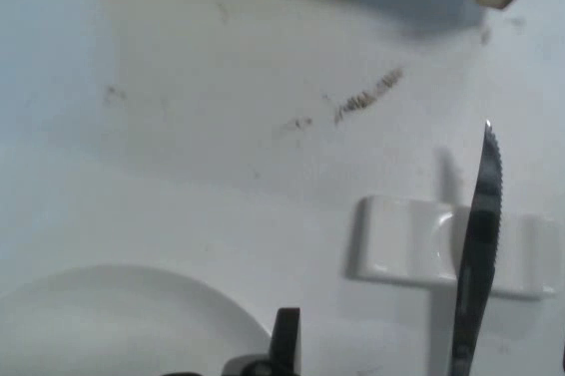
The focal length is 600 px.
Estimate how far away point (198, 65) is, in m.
0.32
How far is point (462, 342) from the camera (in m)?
0.31
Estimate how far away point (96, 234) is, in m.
0.31
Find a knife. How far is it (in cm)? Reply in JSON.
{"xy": [475, 276], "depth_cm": 31.1}
